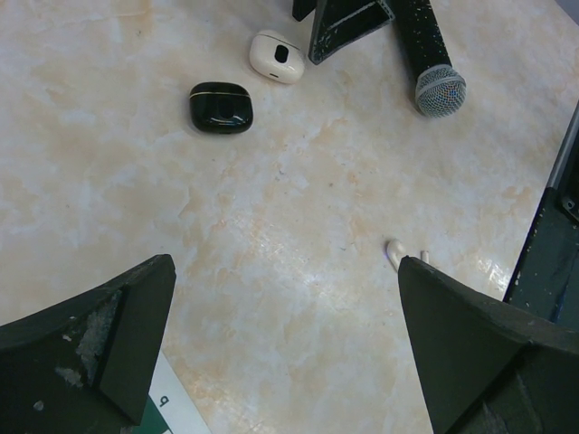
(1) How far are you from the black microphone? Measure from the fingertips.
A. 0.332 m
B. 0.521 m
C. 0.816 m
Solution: A
